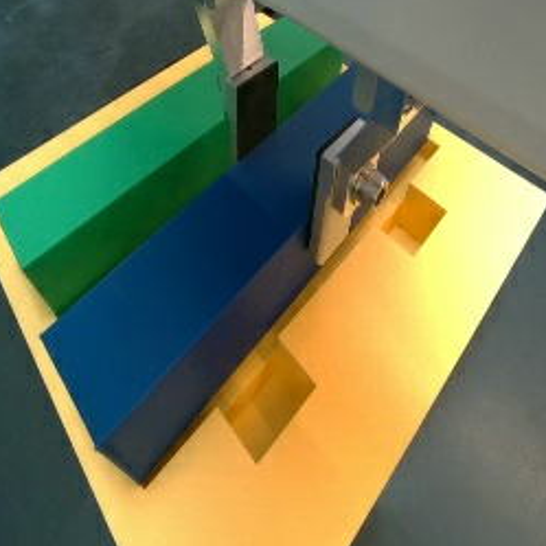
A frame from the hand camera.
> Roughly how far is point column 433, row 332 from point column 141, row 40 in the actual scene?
31.1 cm.
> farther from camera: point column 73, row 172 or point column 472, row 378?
Point column 472, row 378.
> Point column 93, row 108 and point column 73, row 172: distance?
17.2 cm.
